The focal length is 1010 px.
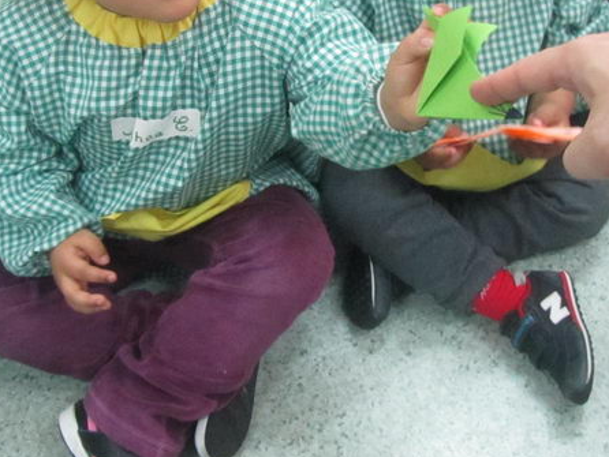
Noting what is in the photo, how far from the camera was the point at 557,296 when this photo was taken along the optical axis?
123cm

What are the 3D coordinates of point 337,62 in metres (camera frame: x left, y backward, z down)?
(-0.03, -1.04, -0.17)

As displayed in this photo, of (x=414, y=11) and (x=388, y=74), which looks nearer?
(x=388, y=74)

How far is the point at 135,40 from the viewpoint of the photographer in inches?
40.9

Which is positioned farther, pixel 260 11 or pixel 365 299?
pixel 365 299

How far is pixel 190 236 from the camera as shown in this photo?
3.96 ft

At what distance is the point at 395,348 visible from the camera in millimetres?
1263

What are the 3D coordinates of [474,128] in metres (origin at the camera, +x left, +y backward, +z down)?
(-0.21, -1.24, -0.12)

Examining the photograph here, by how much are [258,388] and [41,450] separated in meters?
0.26

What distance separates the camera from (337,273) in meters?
1.33

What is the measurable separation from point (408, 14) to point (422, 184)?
0.72 ft

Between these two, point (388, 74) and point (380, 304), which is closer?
point (388, 74)

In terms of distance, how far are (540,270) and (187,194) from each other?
0.46 m

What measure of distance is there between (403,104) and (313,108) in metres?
0.15

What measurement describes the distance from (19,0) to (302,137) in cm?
33

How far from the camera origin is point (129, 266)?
1.26 metres

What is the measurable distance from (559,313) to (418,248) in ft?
0.60

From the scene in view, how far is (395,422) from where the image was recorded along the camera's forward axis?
120cm

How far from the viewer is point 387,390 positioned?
4.02 feet

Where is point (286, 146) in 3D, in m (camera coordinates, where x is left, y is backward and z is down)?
(0.02, -1.26, -0.10)

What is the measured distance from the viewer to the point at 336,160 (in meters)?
1.07
